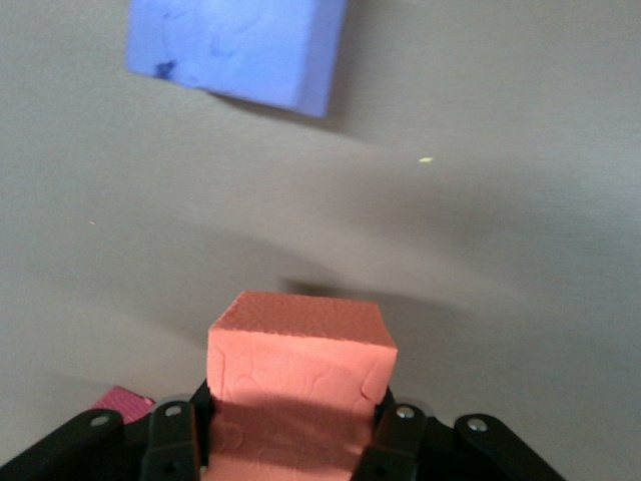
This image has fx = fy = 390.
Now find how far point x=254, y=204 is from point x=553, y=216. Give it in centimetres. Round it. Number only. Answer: 14
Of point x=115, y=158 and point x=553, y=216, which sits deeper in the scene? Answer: point x=115, y=158
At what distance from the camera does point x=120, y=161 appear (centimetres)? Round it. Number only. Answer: 21
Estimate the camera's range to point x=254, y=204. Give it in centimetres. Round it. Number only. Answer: 20
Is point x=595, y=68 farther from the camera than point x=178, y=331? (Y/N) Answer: N
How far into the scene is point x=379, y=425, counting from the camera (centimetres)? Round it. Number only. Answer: 12
